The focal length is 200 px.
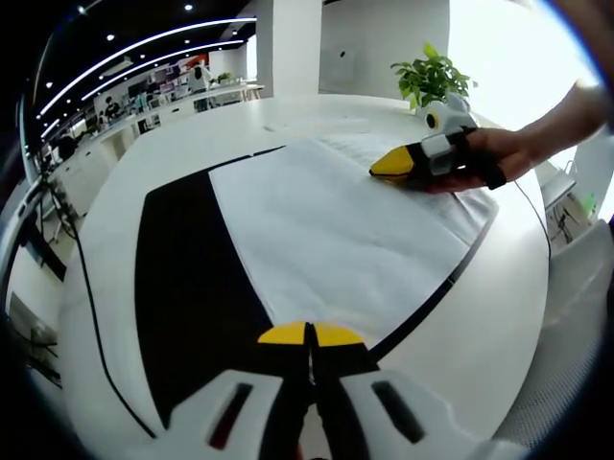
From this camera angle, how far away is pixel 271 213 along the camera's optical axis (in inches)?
7.93

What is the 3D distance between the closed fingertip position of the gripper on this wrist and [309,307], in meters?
0.018

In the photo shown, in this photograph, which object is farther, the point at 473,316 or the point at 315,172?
the point at 315,172

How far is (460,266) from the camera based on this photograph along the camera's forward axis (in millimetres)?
156

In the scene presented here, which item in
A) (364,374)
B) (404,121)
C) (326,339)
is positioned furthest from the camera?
(404,121)

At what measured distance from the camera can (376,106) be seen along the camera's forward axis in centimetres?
74.8

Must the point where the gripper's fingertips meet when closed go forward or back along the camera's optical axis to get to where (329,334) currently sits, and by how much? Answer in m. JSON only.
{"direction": "back", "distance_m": 0.025}

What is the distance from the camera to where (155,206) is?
21.5cm

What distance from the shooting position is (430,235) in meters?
0.175

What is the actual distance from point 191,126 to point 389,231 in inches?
26.36

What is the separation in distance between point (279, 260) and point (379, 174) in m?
0.152

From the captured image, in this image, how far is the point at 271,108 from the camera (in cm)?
61.3

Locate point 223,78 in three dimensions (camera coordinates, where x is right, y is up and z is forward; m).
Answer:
(-2.108, 3.711, 3.545)

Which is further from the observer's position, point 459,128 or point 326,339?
point 459,128

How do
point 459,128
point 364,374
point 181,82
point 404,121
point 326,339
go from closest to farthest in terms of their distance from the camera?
point 364,374, point 326,339, point 459,128, point 404,121, point 181,82

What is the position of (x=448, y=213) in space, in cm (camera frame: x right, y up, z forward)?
(16.4, 2.0, 19.8)

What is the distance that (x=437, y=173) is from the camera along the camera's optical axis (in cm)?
19.7

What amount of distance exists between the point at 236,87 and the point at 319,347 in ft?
9.382

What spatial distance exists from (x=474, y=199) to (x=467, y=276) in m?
0.144

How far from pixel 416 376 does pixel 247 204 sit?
0.222 metres

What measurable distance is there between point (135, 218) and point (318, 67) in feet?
10.336

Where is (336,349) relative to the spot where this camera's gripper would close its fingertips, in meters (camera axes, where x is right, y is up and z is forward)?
(0.008, 0.005, -0.036)

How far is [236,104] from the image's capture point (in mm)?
754

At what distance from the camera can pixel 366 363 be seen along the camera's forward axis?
6.7cm

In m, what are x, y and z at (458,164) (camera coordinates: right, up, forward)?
(0.175, 0.078, 0.183)

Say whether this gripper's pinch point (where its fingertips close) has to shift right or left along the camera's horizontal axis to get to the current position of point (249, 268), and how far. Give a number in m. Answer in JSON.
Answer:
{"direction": "left", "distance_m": 0.051}

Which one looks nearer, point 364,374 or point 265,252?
point 364,374
